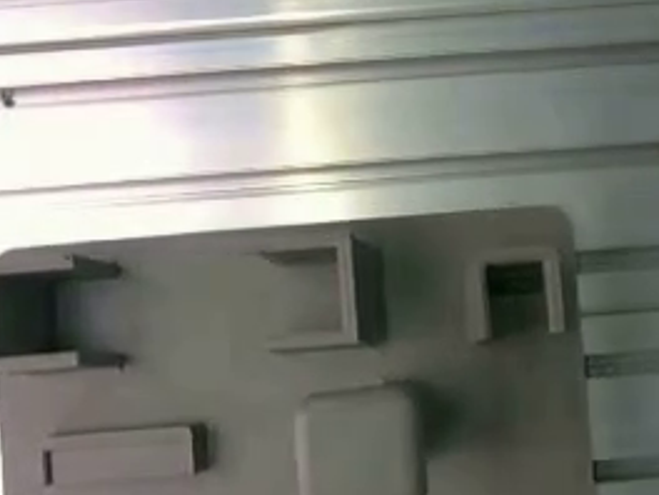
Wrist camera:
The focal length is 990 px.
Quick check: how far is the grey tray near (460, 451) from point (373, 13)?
approx. 6.7in

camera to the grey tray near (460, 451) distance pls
approx. 14.2in

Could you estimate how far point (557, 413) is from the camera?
approx. 14.1in

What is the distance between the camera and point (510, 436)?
approx. 14.1in

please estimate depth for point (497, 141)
approx. 14.8in

